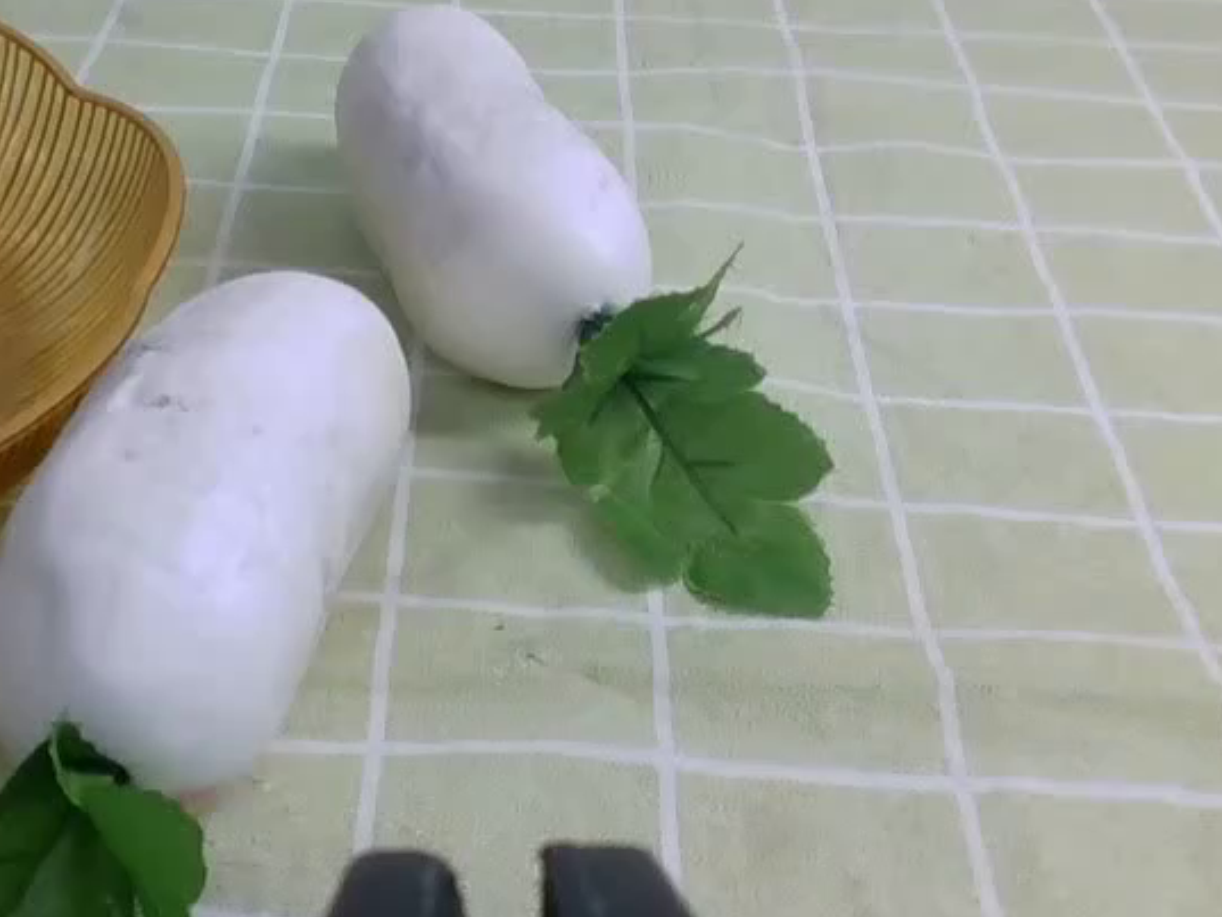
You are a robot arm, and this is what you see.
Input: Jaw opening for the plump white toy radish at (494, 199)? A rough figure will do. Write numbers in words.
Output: five centimetres
